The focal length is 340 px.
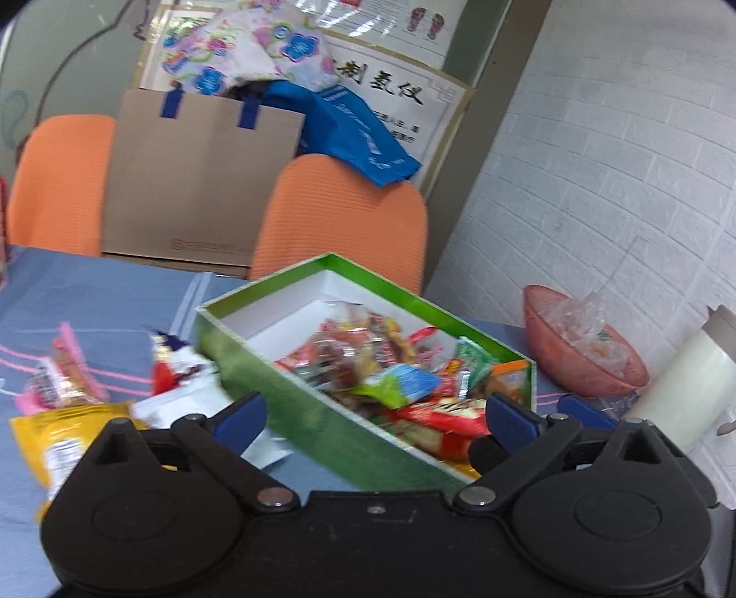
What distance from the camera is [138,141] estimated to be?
19.80 inches

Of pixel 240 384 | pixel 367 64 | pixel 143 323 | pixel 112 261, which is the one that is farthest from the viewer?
pixel 367 64

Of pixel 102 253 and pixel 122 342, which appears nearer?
pixel 122 342

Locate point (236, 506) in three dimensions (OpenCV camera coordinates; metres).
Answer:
(-0.027, 0.036, 0.054)

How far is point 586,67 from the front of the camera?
1.884 ft

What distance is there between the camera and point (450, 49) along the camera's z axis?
735mm

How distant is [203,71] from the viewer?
48.9 cm

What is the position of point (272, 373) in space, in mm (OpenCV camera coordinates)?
(-70, 37, 219)

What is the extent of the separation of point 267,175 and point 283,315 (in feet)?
1.431

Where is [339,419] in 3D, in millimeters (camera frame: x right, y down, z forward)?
(-24, 64, 208)

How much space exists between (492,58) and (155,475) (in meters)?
1.141

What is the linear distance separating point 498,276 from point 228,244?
0.675 m

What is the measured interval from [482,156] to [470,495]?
1.088 m

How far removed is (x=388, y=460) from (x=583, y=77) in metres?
0.945

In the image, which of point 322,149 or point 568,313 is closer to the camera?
point 568,313

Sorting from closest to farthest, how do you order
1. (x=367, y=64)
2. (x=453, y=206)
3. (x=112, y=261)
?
(x=112, y=261), (x=367, y=64), (x=453, y=206)

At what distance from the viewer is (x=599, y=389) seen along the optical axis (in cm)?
39.7

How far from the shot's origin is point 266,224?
23.74 inches

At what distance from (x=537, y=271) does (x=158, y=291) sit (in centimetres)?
75.3

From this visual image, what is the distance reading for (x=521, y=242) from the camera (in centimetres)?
80.5

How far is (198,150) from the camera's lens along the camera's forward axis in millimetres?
568

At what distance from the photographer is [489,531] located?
0.167 feet

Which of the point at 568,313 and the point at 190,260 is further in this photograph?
the point at 190,260
